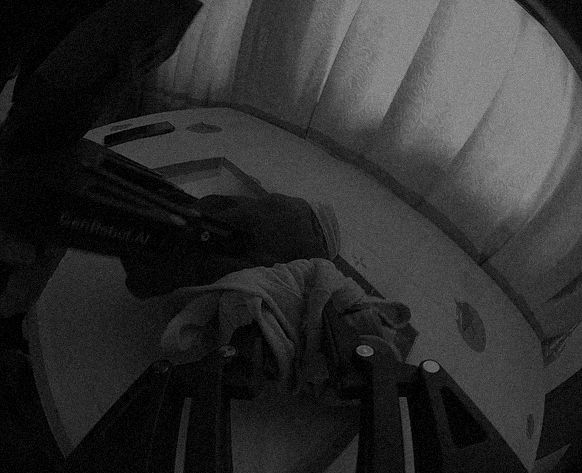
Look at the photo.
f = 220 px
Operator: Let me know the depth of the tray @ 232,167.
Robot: 271 mm.
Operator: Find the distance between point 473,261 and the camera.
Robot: 332 mm.
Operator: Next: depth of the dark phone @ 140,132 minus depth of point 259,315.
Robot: 235 mm.
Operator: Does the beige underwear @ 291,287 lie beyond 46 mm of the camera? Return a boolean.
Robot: True
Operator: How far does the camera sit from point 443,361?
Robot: 164 mm.
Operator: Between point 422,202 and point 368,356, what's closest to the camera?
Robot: Point 368,356.
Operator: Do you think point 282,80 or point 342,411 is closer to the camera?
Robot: Point 342,411.
